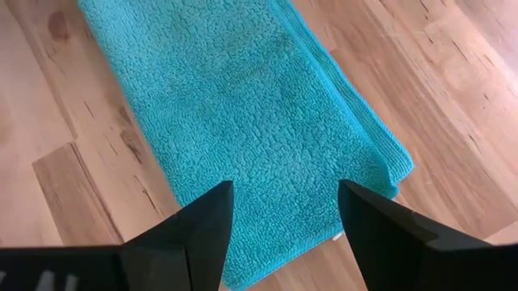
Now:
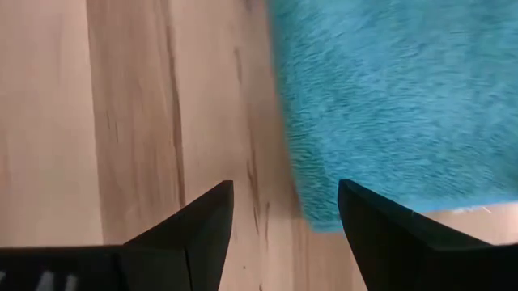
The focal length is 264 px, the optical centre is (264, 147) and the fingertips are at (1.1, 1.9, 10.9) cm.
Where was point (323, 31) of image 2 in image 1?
[189, 161]
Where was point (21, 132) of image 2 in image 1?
out of view
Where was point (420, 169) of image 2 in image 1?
[294, 218]
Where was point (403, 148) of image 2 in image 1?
[276, 209]
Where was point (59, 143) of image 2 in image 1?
out of view
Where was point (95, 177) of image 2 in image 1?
out of view
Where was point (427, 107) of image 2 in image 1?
[281, 174]
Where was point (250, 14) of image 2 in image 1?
[144, 165]
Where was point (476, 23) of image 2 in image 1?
[286, 110]
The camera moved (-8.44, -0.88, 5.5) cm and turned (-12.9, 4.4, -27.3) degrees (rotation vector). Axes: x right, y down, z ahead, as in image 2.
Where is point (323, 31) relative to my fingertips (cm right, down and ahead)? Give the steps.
Match in image 1: (189, 161)
Lens distortion: small
Corrected for the turn = (189, 161) rotated by (12.9, -4.4, 27.3) degrees = (181, 60)
Disparity in x = 181 - 323 = -142 px
Pixels from centre = 181 - 264 = -83 px
Depth = (focal length × move right - pixels from centre × move ahead) / disparity = (264 × (-8.44) - (-83) × 5.5) / (-142) = (-2228.16 - (-456.5)) / (-142) = -1771.66 / (-142) = 12.5 cm
Right of the camera = (x - centre x) × depth / focal length = (323 - 264) × 12.5 / 264 = 2.8 cm
Down from the camera = (y - centre y) × depth / focal length = (31 - 147) × 12.5 / 264 = -5.5 cm
Offset = (right, down, depth) - fingertips = (2.8, -5.5, 12.5) - (1.1, 1.9, 10.9) = (1.7, -7.4, 1.6) cm
Between the fingers? no
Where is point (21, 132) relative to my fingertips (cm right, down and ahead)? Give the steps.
Match in image 1: out of view, so can't triangulate
Depth by eye ≈ 13.2 cm
Right of the camera ≈ -12.3 cm
Down from the camera ≈ -0.7 cm
Offset = (right, down, depth) - fingertips = (-12.3, -0.7, 13.2) - (1.1, 1.9, 10.9) = (-13.4, -2.6, 2.3) cm
Between the fingers? no
